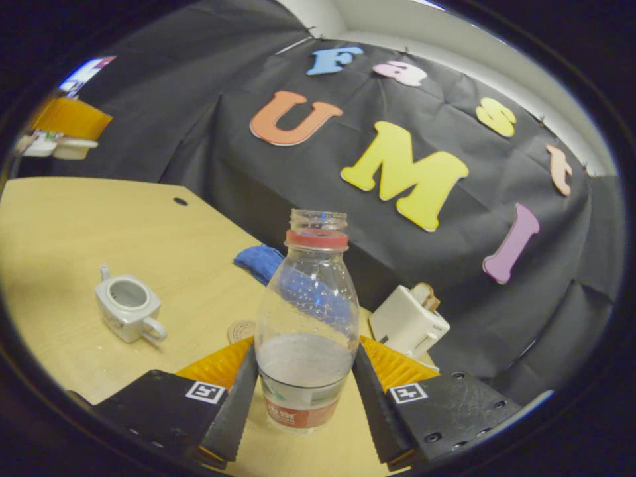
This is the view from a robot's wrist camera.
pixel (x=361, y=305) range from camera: 27.5 in
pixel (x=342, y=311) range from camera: 4.1 in
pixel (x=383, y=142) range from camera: 26.1 in
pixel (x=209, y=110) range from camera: 32.8 in
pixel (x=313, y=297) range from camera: 4.0 in
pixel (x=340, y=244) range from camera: 4.4 in
